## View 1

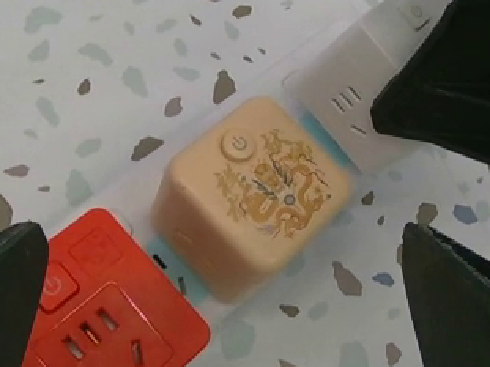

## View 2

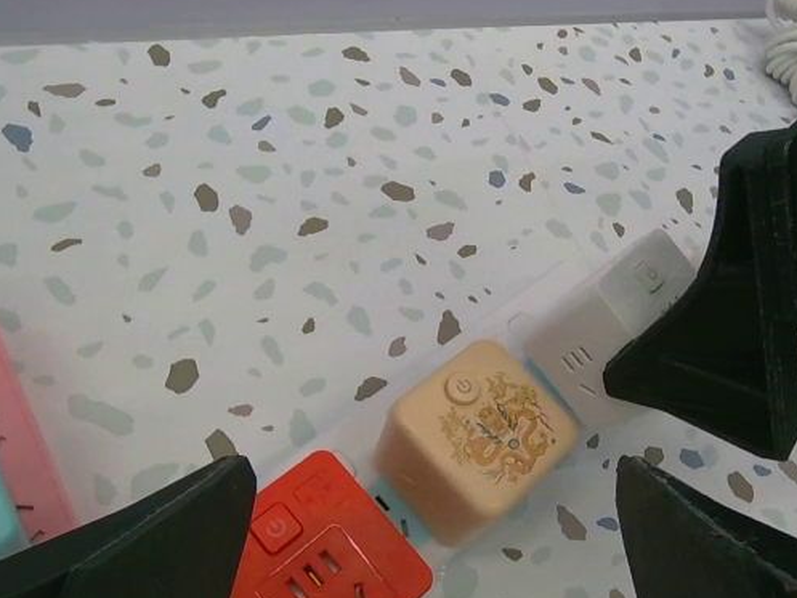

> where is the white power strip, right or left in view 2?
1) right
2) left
1) right
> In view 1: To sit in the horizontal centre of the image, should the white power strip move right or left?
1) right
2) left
2) left
